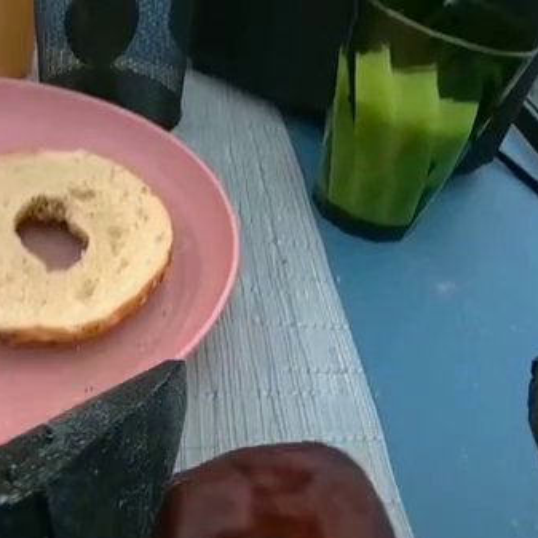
In the camera picture, the vertical way to aim at the green cup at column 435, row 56 is up.
The bagel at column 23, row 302 lies roughly thirteen centimetres from the fingertips.
The lateral offset of the green cup from the gripper fingertips is four centimetres to the right.
